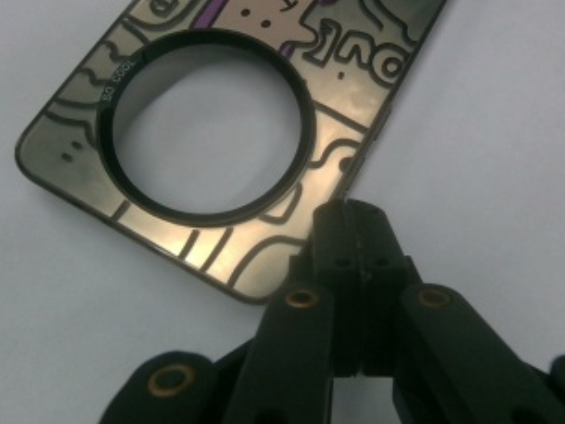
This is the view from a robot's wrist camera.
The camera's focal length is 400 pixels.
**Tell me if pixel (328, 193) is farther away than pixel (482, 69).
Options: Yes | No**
No

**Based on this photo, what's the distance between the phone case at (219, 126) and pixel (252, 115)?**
11 mm

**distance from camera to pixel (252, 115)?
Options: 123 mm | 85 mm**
123 mm

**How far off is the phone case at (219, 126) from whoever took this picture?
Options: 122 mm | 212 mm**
122 mm

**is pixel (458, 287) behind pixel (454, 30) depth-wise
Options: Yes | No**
No

